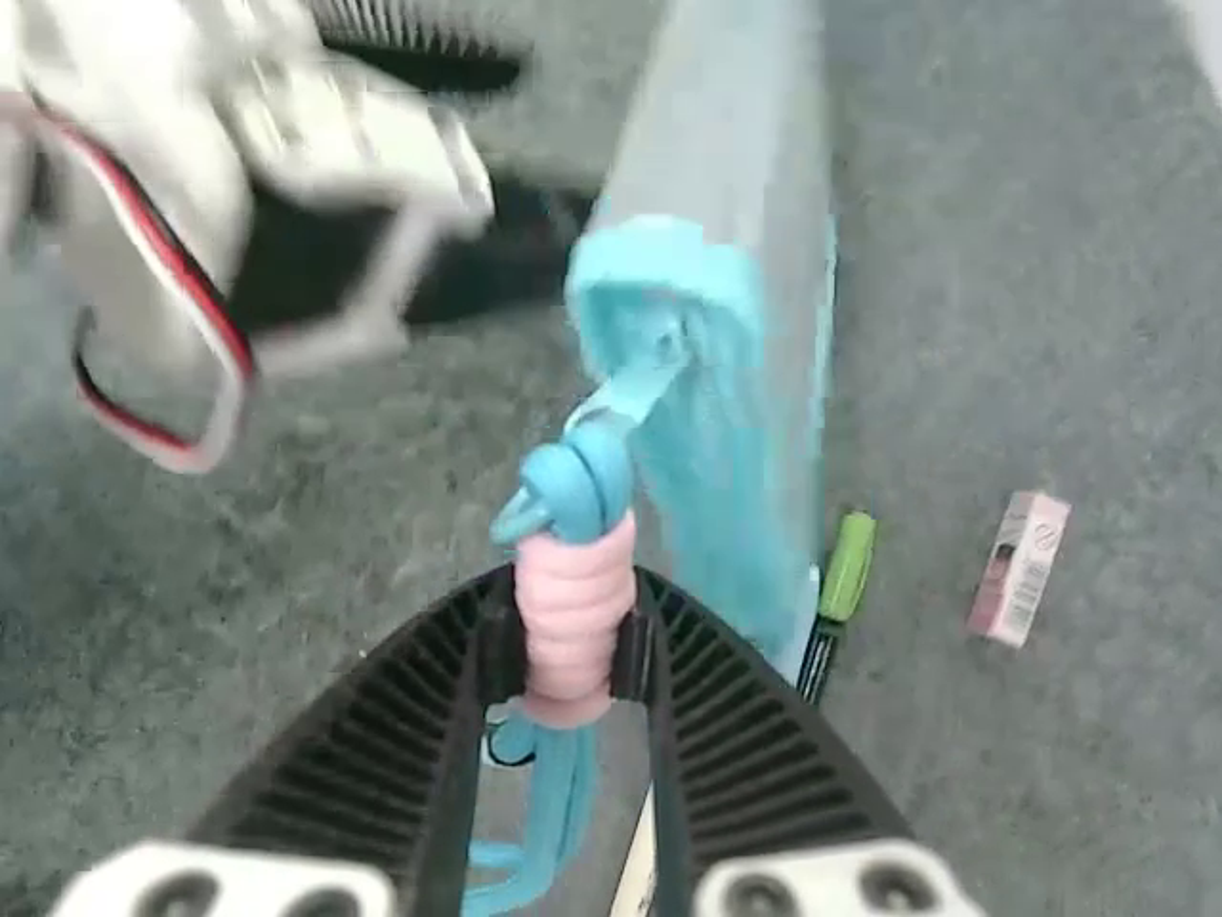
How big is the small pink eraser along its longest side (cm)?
End to end, the small pink eraser spans about 6.4 cm.

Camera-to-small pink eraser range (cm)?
From the viewpoint of this photo, the small pink eraser is 34.0 cm away.

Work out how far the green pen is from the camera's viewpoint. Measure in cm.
The distance between the lens and the green pen is 32.5 cm.

